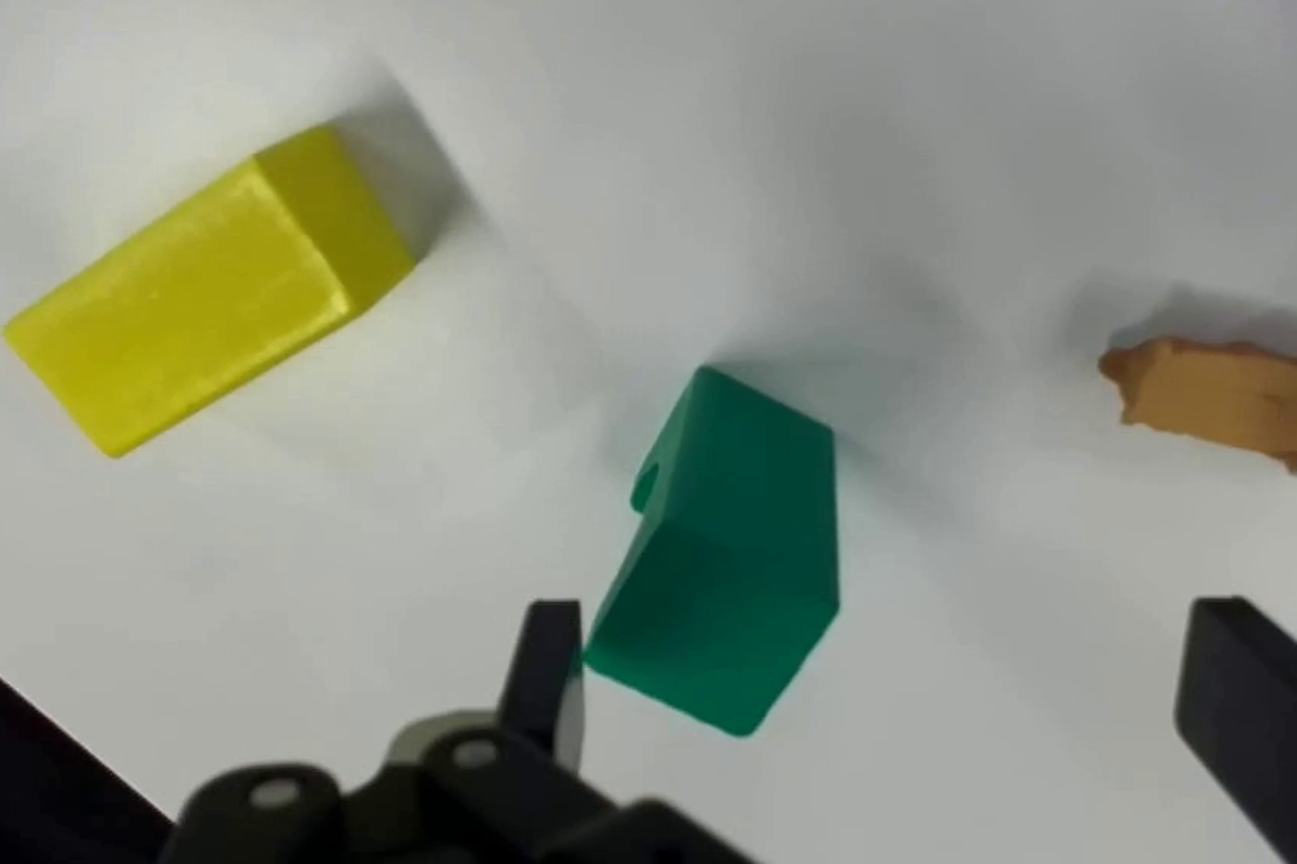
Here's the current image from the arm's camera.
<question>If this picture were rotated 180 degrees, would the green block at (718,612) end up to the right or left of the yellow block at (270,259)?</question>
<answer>Left</answer>
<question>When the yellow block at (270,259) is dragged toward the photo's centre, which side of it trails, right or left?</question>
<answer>Left</answer>
